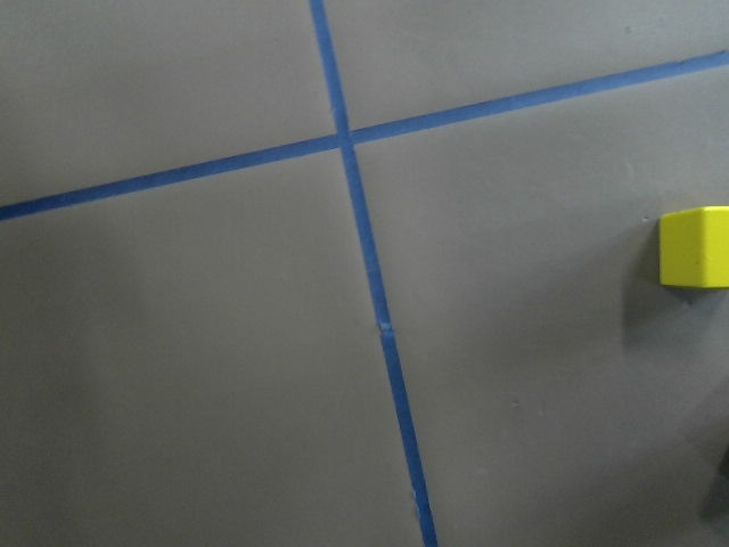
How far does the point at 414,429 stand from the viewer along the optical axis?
366 millimetres

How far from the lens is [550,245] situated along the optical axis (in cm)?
36.1

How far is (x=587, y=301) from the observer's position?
0.361 m

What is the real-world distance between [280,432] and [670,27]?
0.382 meters

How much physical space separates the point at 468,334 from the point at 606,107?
18.0 centimetres

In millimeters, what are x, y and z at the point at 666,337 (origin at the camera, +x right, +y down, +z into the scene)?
(205, 42, 360)

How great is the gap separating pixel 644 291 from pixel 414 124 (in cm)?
19.3

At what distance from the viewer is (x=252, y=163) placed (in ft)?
1.198

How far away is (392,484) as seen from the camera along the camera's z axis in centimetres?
36.7

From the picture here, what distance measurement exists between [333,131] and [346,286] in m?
0.107

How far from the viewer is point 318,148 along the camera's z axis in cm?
36.4

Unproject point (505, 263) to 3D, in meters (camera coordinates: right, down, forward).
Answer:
(0.096, -0.009, 0.362)

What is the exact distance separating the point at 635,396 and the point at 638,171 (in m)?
0.153

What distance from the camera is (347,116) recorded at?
14.29 inches

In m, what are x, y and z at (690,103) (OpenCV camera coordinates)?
(0.220, -0.117, 0.356)

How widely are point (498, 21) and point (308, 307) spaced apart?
234 mm

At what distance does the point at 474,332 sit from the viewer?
14.31 inches

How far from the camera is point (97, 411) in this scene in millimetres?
371
